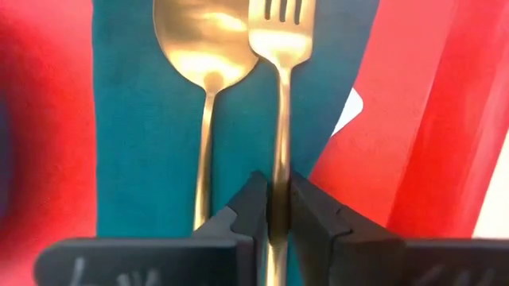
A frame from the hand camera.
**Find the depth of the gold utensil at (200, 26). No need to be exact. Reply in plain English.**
The picture puts the gold utensil at (200, 26) at a depth of 12 centimeters.

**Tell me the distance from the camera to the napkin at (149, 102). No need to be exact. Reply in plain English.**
The depth of the napkin at (149, 102) is 13 centimeters.

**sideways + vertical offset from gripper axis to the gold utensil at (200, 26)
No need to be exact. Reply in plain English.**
The sideways and vertical offset from the gripper's axis to the gold utensil at (200, 26) is 4 centimeters left and 6 centimeters up.

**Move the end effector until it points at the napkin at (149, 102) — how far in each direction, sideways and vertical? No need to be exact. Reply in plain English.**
You point straight at the napkin at (149, 102) after moving 6 centimeters left and 3 centimeters up.

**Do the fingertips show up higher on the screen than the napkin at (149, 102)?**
No.

